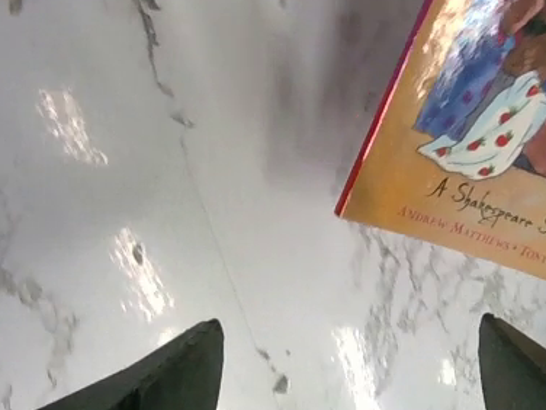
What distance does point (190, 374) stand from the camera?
0.121m

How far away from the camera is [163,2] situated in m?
0.183

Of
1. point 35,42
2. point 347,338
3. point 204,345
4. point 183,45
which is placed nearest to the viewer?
point 204,345

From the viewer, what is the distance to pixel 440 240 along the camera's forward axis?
20.6cm

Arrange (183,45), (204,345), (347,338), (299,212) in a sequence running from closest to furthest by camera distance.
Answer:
(204,345), (183,45), (299,212), (347,338)

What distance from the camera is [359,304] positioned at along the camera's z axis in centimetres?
25.7

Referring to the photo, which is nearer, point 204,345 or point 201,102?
point 204,345

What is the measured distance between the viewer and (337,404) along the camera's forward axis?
0.262m

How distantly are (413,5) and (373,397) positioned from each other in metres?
0.184

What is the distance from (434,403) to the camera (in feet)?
1.013

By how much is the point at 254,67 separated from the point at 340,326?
118 mm

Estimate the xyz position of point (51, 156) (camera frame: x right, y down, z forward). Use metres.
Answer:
(-0.062, -0.013, 0.174)

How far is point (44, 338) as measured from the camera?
0.181m

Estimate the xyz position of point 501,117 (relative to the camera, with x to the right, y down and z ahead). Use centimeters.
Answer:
(7.9, -3.1, 19.0)

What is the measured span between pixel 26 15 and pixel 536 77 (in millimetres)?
155

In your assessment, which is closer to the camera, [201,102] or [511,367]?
[511,367]

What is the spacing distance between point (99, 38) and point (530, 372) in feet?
0.478

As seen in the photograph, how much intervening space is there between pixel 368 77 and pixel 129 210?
109 mm

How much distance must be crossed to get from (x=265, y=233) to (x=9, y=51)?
0.100 metres

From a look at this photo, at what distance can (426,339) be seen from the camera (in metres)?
0.291

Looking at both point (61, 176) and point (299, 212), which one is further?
point (299, 212)

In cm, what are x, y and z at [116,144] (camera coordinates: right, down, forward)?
(-4.6, -1.8, 18.3)

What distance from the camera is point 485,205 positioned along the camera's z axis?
203 millimetres
